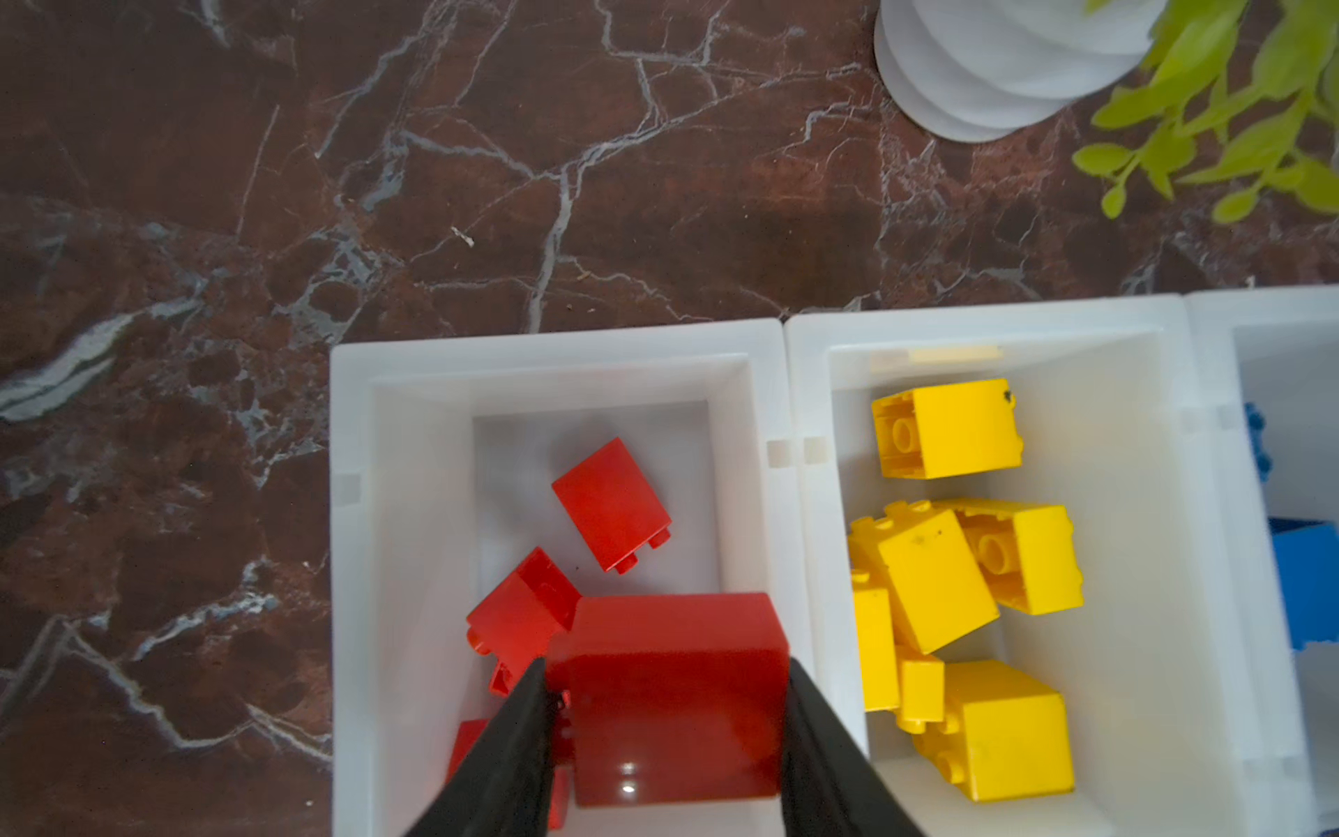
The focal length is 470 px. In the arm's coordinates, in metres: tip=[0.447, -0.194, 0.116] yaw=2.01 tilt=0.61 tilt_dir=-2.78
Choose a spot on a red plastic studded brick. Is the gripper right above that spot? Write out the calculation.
Red plastic studded brick: at (674, 695)
Going straight down, the gripper lands at: (663, 688)
Error right in the picture ≈ 0.001 m
Error up in the picture ≈ 0.005 m
Picture right, in the arm's axes = (cos(yaw), sin(yaw)) = (cos(2.01), sin(2.01)) = (-0.425, 0.905)
Picture up, in the arm's axes = (-sin(yaw), cos(yaw)) = (-0.905, -0.425)
Move = error right · picture right + error up · picture up = 0.001 · (-0.425, 0.905) + 0.005 · (-0.905, -0.425) = (-0.005, -0.001) m
Target = tip + move = (0.447, -0.194) + (-0.005, -0.001) = (0.442, -0.195) m
Length of the move = √((-0.005)² + (-0.001)²) = 0.005 m
Lined up (within 0.02 m)? 0.005 < 0.02, so yes
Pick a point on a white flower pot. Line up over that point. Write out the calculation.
White flower pot: at (992, 64)
Going straight down, the gripper lands at: (663, 688)
Error right in the picture ≈ 0.127 m
Error up in the picture ≈ 0.183 m
Picture right, in the arm's axes = (cos(yaw), sin(yaw)) = (cos(2.01), sin(2.01)) = (-0.425, 0.905)
Picture up, in the arm's axes = (-sin(yaw), cos(yaw)) = (-0.905, -0.425)
Move = error right · picture right + error up · picture up = 0.127 · (-0.425, 0.905) + 0.183 · (-0.905, -0.425) = (-0.220, 0.037) m
Target = tip + move = (0.447, -0.194) + (-0.220, 0.037) = (0.227, -0.157) m
Length of the move = √((-0.220)² + 0.037²) = 0.223 m
Already lined up (within 0.02 m)? 0.223 ≥ 0.02, so no
